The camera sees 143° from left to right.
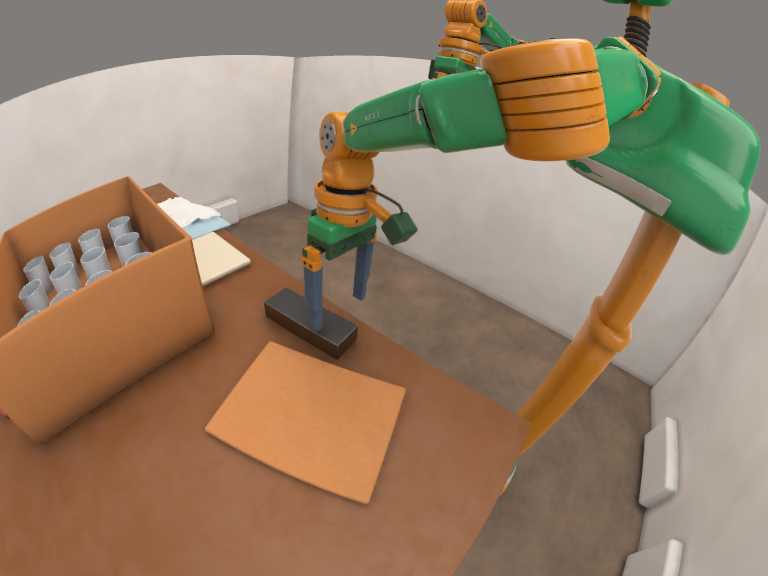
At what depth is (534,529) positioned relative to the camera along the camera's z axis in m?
0.80

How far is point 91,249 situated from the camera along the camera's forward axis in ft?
1.29

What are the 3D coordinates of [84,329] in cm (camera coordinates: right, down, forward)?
(-33.2, 4.6, 22.3)

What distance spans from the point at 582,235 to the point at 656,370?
103.7cm

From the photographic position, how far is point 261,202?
247.7cm

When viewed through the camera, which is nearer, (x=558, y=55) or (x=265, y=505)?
(x=558, y=55)

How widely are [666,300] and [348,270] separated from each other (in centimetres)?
197.2

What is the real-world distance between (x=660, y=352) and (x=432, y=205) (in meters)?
1.77

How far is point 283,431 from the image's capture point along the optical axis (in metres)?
0.30

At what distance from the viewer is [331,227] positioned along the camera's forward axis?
0.31 meters

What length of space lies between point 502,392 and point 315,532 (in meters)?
1.30

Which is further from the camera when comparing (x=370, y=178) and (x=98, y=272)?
(x=98, y=272)

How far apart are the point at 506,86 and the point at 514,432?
0.38m

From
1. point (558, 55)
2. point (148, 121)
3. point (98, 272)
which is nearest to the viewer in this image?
point (558, 55)

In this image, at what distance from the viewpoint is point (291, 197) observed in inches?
108.03

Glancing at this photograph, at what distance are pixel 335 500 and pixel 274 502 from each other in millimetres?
62

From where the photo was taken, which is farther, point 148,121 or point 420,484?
point 148,121

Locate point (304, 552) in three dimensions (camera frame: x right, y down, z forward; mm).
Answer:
(-74, 248, 206)

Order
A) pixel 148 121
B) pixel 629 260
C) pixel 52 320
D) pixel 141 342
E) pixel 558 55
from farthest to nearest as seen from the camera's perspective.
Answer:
pixel 148 121, pixel 629 260, pixel 141 342, pixel 52 320, pixel 558 55

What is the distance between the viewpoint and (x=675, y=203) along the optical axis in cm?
25.6

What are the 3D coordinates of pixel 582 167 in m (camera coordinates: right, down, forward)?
(0.272, -0.165, 0.337)

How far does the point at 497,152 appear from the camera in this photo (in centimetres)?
151.9

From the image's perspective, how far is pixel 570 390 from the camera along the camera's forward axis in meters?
0.54
